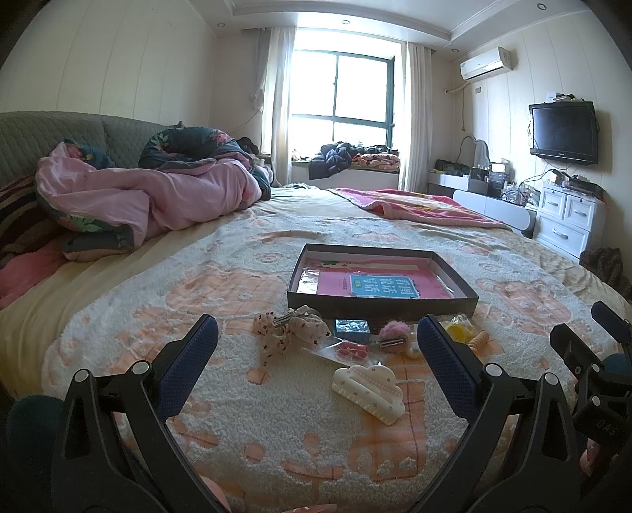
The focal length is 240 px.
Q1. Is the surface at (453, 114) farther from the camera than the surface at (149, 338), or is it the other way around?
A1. The surface at (453, 114).

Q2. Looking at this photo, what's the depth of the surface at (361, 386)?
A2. 0.19 m.

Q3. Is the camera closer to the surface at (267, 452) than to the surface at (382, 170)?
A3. Yes.

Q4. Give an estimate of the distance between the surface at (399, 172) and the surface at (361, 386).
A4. 3.13 m.

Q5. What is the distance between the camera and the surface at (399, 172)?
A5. 2.91 m.

